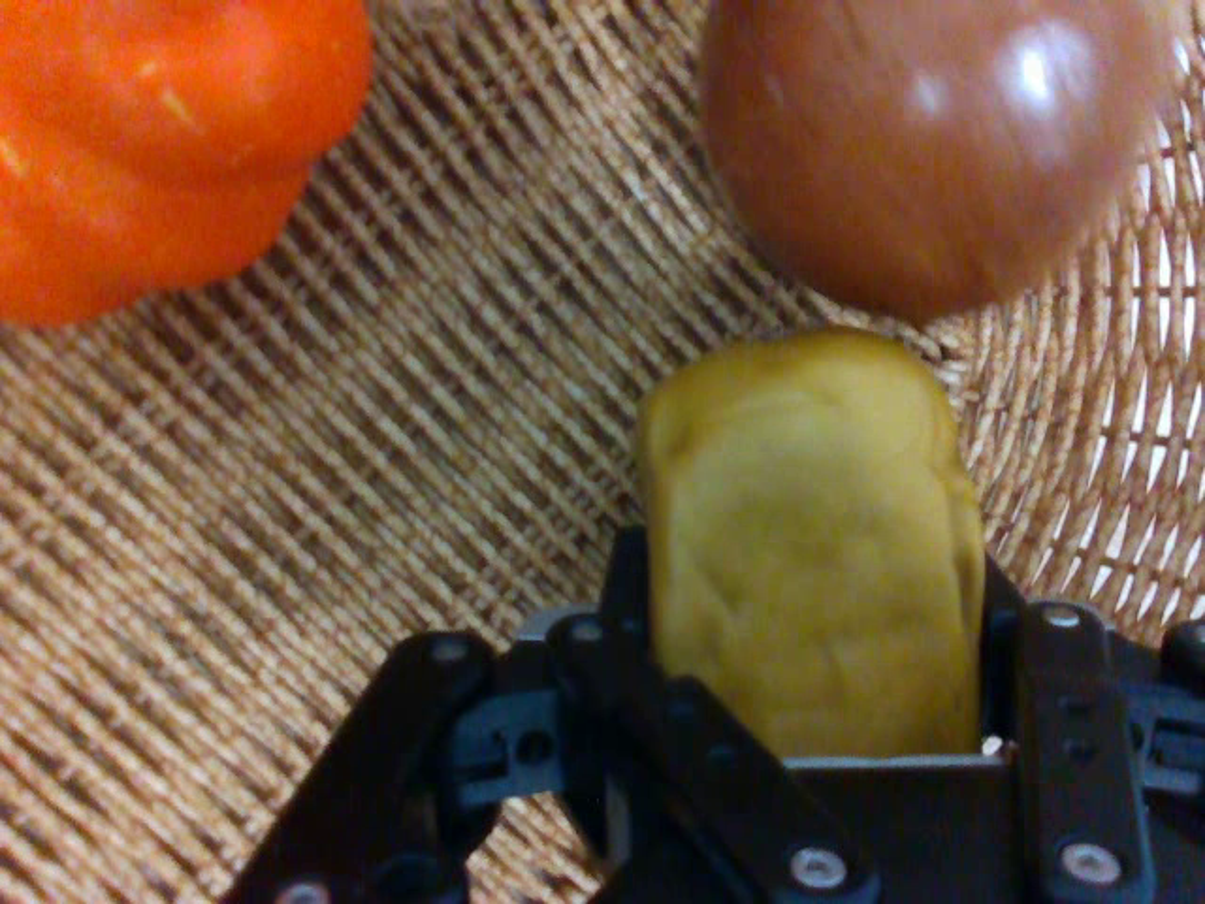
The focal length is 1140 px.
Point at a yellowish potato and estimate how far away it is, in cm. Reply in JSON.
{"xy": [814, 513], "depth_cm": 15.5}
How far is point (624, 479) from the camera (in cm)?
20.8
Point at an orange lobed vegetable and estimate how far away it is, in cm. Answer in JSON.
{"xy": [164, 127], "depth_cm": 12.9}
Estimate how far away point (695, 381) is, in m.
0.167
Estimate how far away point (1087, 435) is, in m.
0.220
